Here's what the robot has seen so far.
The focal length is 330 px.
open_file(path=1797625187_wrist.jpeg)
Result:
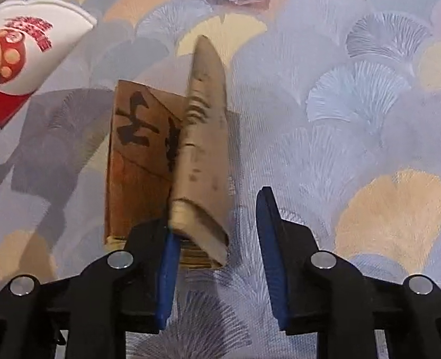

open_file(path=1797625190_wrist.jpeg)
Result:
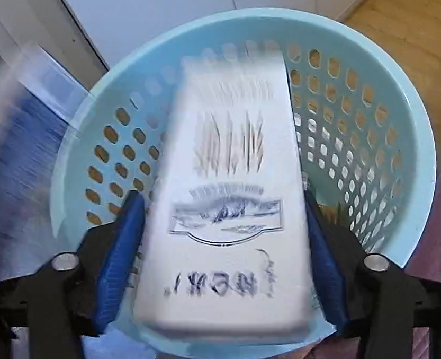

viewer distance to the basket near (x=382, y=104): 21.3 cm
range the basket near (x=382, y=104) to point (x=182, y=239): 18.0 cm
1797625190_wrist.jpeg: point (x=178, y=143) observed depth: 14.2 cm
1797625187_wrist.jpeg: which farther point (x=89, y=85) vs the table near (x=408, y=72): Point (x=89, y=85)
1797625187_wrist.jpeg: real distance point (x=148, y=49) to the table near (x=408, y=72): 16.3 cm
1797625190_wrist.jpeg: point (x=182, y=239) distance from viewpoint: 11.2 cm
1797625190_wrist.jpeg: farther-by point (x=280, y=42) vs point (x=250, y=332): 17.0 cm
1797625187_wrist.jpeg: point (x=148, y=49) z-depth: 20.3 cm
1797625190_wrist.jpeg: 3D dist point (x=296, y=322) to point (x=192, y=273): 3.7 cm
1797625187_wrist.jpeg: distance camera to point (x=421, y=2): 16.1 cm
